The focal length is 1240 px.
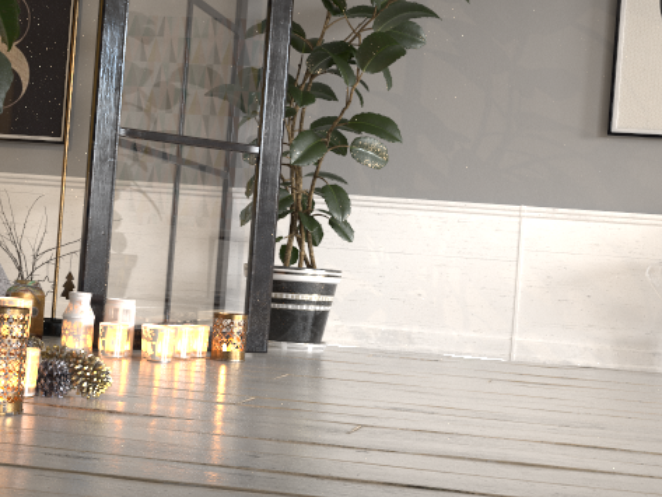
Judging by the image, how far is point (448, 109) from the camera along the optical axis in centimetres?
486

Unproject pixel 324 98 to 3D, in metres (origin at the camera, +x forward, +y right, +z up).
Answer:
(4.74, -0.03, 0.57)

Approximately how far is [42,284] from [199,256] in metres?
1.54

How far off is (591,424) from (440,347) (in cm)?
212

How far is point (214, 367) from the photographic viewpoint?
11.3ft

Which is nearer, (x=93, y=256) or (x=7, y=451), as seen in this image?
(x=7, y=451)

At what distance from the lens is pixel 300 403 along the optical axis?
2.71m

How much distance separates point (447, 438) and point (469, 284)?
8.36 ft

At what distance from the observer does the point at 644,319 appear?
4682 mm

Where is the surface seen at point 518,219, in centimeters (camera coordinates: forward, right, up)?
(479, 73, 11)

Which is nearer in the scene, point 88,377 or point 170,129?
point 88,377

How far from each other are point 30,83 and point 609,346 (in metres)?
2.60

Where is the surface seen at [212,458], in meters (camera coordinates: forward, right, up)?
(1.87, -0.18, -0.32)

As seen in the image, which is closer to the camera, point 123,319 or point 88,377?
point 88,377

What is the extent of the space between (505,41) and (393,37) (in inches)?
25.8

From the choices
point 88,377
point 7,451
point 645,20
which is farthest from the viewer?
point 645,20

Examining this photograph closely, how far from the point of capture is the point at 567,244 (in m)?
4.75

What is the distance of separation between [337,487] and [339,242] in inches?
128

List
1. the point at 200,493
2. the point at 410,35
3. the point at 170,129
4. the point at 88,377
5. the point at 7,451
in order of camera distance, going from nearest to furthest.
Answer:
the point at 200,493, the point at 7,451, the point at 88,377, the point at 170,129, the point at 410,35

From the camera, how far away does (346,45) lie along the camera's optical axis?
4.34m

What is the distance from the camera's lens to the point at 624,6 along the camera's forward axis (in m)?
4.71

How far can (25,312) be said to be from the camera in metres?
2.21

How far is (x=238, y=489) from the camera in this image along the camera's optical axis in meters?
1.65
